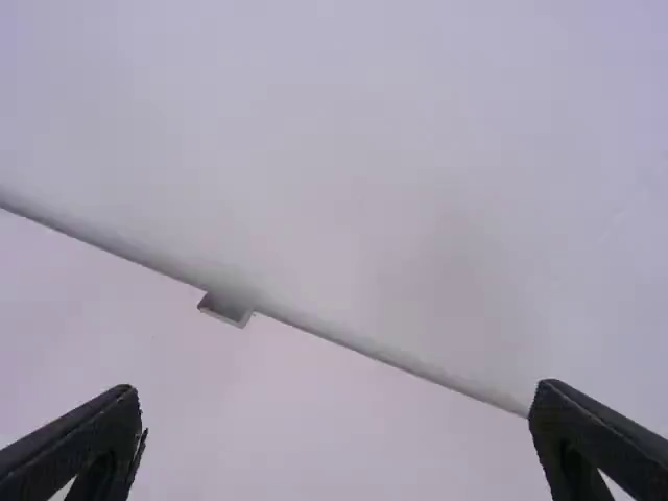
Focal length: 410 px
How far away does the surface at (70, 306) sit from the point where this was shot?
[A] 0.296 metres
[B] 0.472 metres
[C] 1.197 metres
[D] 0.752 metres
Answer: B
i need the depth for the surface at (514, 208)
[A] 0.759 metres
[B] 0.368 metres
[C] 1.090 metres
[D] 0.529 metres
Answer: B
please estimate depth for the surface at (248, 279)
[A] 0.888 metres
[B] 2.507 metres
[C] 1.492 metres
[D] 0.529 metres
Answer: D
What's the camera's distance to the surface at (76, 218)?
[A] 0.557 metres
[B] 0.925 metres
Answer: A
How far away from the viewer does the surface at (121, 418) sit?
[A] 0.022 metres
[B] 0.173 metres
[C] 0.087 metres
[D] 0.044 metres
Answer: C
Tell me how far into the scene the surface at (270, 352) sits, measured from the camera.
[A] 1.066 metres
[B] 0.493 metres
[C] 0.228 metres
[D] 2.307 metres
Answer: B
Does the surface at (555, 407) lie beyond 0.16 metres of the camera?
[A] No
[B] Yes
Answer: A
